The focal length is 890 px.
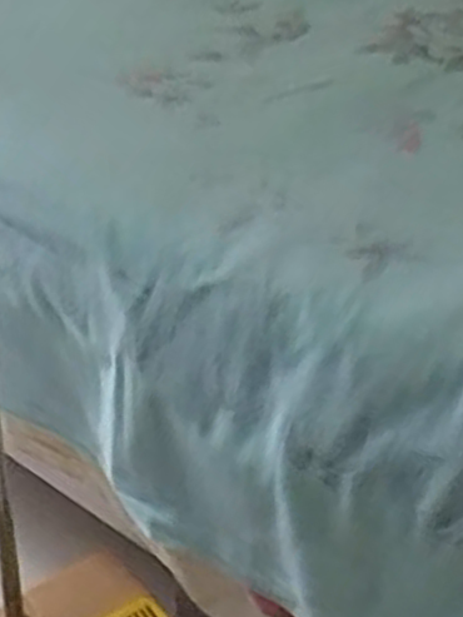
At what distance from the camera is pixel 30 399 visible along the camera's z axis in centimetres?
89.8

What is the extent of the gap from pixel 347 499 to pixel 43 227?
37.6 cm

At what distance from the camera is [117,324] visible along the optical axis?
2.473 ft

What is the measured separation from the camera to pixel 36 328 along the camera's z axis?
0.828m

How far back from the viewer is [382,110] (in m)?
1.027

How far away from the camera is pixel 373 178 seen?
2.789 feet

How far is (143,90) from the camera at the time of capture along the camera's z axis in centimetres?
102.0

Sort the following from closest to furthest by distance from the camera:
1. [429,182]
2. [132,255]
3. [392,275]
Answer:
[392,275] → [132,255] → [429,182]

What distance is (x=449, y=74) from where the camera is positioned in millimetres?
1104

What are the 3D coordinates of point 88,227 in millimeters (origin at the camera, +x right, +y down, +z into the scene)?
(-125, -71, 779)

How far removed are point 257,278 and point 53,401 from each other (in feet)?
0.928

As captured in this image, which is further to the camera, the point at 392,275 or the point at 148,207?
the point at 148,207

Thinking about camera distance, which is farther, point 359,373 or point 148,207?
point 148,207

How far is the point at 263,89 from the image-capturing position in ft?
3.472

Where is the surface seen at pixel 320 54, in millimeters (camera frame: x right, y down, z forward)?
(115, -325, 1138)

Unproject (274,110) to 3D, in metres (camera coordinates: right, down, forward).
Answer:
(0.049, -0.222, 1.000)

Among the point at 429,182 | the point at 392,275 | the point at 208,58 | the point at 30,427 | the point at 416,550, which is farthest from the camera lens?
the point at 208,58

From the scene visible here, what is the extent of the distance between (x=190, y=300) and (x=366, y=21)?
68.5cm

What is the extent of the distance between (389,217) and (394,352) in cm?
19.0

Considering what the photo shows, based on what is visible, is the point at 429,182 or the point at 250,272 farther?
the point at 429,182

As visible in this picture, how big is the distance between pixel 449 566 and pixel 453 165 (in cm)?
43.3

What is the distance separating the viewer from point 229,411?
68.9 cm

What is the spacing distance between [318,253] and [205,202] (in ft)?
0.442
